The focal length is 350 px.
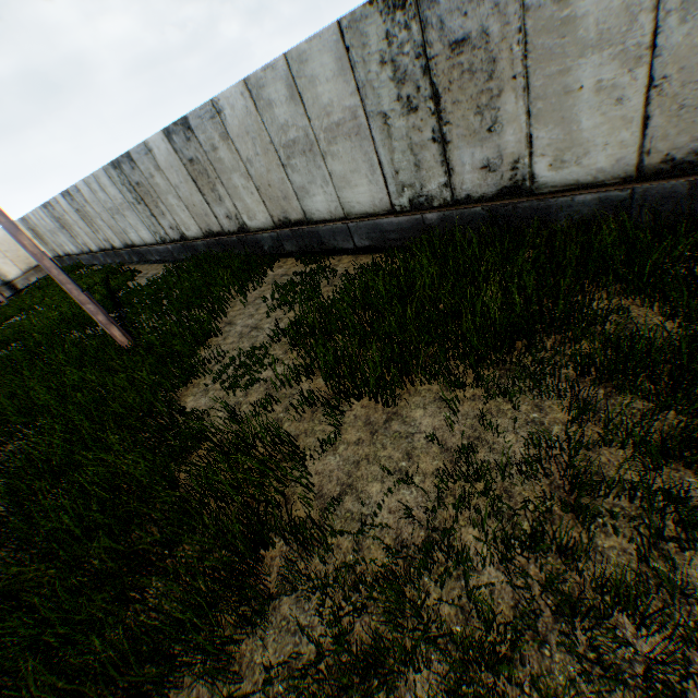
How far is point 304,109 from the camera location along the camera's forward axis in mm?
6363

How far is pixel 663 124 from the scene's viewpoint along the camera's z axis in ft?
13.1

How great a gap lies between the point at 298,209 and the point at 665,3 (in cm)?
644

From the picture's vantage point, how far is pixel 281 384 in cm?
519

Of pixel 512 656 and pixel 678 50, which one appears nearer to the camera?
pixel 512 656

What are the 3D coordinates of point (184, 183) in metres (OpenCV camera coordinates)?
(-4.72, -4.75, 10.03)

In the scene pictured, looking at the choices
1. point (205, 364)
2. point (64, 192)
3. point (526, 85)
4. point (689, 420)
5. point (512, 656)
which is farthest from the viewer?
point (64, 192)

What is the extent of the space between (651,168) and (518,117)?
5.74 feet

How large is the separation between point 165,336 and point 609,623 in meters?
8.07

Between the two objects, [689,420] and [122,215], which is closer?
[689,420]

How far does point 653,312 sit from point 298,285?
614 cm

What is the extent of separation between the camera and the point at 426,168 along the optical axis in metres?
5.86

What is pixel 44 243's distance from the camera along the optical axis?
79.5ft

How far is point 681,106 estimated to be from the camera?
3836 mm

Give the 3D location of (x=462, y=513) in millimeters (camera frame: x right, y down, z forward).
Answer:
(1005, 1448, 3078)

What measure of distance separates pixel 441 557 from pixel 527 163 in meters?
5.20

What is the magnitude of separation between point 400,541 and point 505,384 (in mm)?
2027

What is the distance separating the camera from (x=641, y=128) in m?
4.12

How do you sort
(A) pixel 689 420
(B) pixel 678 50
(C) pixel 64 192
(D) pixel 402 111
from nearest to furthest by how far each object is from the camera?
1. (A) pixel 689 420
2. (B) pixel 678 50
3. (D) pixel 402 111
4. (C) pixel 64 192

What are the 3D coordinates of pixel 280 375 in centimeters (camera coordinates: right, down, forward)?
(-110, 43, 563)

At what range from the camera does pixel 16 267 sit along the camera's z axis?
23859 millimetres

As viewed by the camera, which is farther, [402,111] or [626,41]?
[402,111]

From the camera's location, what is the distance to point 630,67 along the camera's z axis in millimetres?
3844
